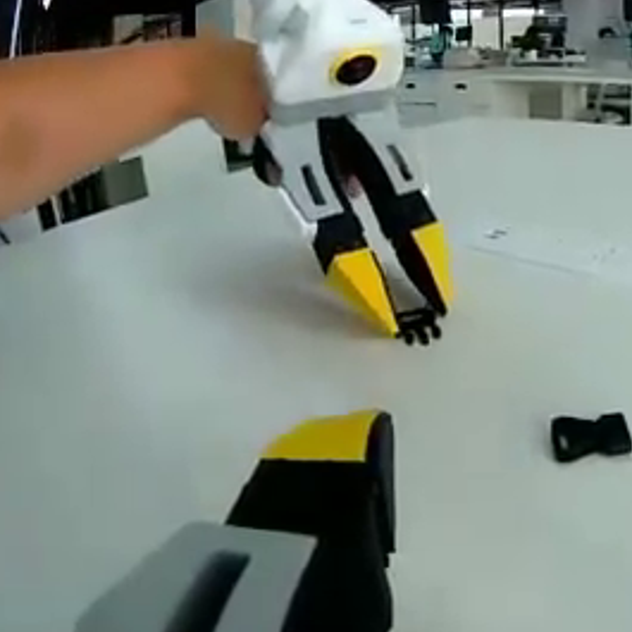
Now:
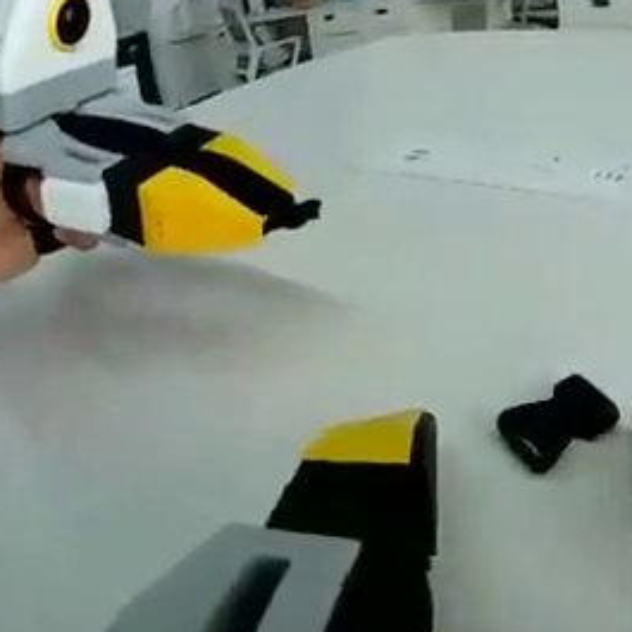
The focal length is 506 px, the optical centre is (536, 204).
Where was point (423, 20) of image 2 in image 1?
[500, 99]
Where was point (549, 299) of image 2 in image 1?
[589, 359]
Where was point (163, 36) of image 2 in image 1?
hidden
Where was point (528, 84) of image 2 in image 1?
[594, 178]
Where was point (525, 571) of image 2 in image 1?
[542, 541]
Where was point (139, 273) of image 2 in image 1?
[240, 299]
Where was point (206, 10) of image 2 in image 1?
hidden
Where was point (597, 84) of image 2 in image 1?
out of view
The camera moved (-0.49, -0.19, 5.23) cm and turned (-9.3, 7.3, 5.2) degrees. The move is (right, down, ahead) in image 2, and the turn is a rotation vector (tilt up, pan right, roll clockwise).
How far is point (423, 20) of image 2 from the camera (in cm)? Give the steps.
Match in image 1: (500, 99)
Lens distortion: too large to triangulate
Depth by eye ≈ 251.7 cm
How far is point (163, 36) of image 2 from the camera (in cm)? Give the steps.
Match in image 1: hidden, so can't triangulate
Depth by eye ≈ 321.6 cm
